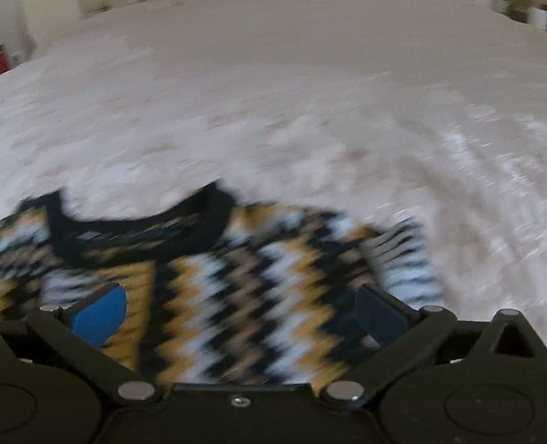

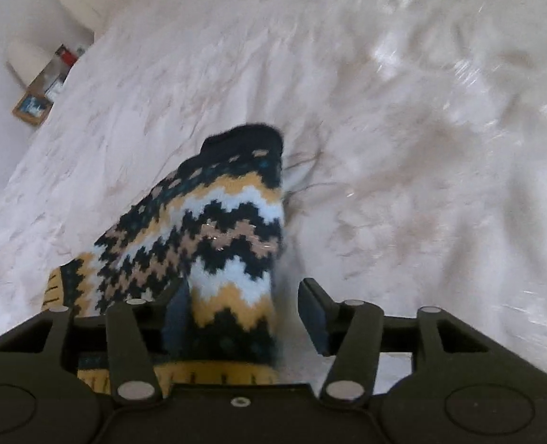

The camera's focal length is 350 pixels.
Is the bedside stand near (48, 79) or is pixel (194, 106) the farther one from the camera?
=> the bedside stand near (48, 79)
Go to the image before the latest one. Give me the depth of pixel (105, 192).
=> 314 mm
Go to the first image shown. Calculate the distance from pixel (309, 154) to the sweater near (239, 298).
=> 177 mm
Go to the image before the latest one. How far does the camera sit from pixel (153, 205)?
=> 295 mm
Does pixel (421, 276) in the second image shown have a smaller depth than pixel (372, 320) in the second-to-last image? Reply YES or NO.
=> NO
